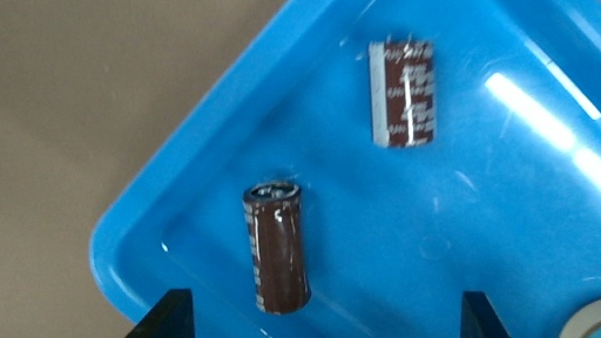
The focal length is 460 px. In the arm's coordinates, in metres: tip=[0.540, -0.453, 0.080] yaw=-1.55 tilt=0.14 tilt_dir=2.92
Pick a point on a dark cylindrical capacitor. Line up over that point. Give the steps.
Dark cylindrical capacitor: at (272, 203)
Spot straight below the gripper: (341, 225)
Error right in the image ≈ -0.031 m
Error up in the image ≈ 0.023 m
Image right, in the arm's axes = (cos(yaw), sin(yaw)) = (cos(-1.55), sin(-1.55)) = (0.021, -1.000)
Image up, in the arm's axes = (-sin(yaw), cos(yaw)) = (1.000, 0.021)
Move = error right * image right + error up * image up = -0.031 * (0.021, -1.000) + 0.023 * (1.000, 0.021) = (0.022, 0.031) m
New position = tip + move = (0.540, -0.453) + (0.022, 0.031) = (0.562, -0.422) m
Distance to move = sqrt(0.022^2 + 0.031^2) = 0.038 m
Lined up to begin with (within 0.02 m)? 0.038 >= 0.02, so no
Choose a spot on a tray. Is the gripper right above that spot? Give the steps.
Tray: at (567, 188)
Spot straight below the gripper: (341, 225)
Error right in the image ≈ 0.117 m
Error up in the image ≈ 0.021 m
Image right, in the arm's axes = (cos(yaw), sin(yaw)) = (cos(-1.55), sin(-1.55)) = (0.021, -1.000)
Image up, in the arm's axes = (-sin(yaw), cos(yaw)) = (1.000, 0.021)
Move = error right * image right + error up * image up = 0.117 * (0.021, -1.000) + 0.021 * (1.000, 0.021) = (0.023, -0.117) m
New position = tip + move = (0.540, -0.453) + (0.023, -0.117) = (0.563, -0.570) m
Distance to move = sqrt(0.023^2 + (-0.117)^2) = 0.119 m
Lined up (within 0.02 m)? 0.119 >= 0.02, so no
